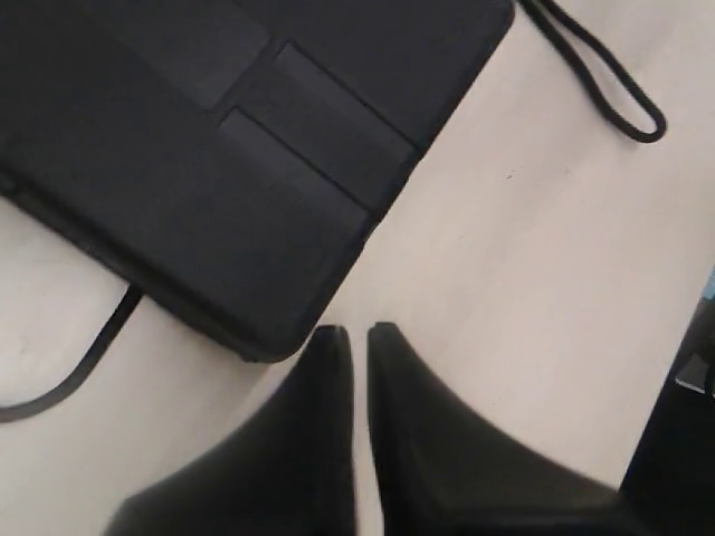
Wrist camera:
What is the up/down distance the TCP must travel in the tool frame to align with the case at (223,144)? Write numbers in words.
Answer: up: three centimetres
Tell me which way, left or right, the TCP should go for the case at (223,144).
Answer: left
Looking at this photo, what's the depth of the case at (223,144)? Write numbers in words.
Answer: twenty-one centimetres
